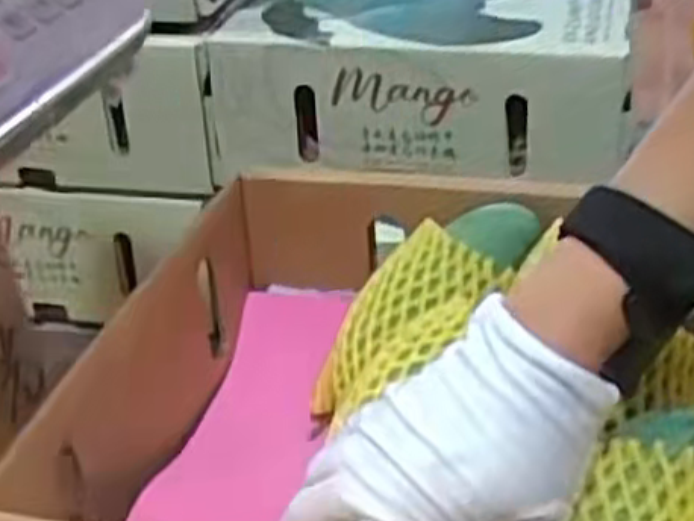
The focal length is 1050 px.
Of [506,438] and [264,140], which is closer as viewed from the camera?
[506,438]

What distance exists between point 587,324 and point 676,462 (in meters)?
0.064

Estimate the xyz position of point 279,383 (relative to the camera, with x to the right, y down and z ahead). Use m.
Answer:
(-0.037, 0.068, 0.587)

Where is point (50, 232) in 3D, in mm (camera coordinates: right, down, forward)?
(-239, -23, 864)

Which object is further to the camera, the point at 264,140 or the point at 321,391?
the point at 264,140

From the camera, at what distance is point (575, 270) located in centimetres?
38.4

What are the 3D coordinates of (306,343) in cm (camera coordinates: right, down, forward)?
(-2.3, 4.7, 61.0)

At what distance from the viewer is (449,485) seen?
0.367 m

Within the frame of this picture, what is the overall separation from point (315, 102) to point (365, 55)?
0.060 meters

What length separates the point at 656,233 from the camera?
1.206 ft

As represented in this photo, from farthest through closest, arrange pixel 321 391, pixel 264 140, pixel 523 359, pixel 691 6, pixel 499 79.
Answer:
pixel 691 6
pixel 264 140
pixel 499 79
pixel 321 391
pixel 523 359

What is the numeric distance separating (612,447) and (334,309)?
0.251 m

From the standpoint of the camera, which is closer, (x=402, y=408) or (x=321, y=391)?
(x=402, y=408)

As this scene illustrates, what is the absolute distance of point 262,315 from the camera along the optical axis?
1.980 ft

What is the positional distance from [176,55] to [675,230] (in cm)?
48.0

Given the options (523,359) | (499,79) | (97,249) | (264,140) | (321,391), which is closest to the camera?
(523,359)

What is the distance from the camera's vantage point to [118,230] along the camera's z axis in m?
0.856

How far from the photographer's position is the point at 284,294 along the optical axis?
61.9 centimetres

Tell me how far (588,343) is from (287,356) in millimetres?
256

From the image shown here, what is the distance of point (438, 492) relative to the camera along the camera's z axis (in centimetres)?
36.8

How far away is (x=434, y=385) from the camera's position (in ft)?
1.296

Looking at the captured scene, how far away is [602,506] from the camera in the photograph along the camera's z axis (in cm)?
38.9

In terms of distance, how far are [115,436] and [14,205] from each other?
0.346m
